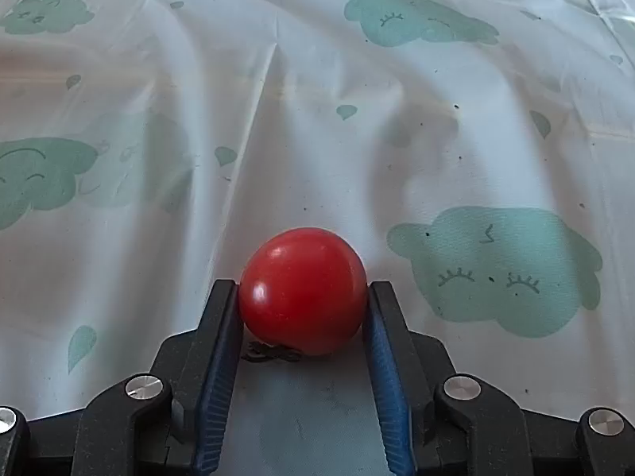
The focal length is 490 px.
Do you know how wide the red tomato at column 303, row 288 is?
=> Approximately 0.029m.
From this vantage point, how far off is the red tomato at column 303, row 288?
=> Approximately 0.105m.
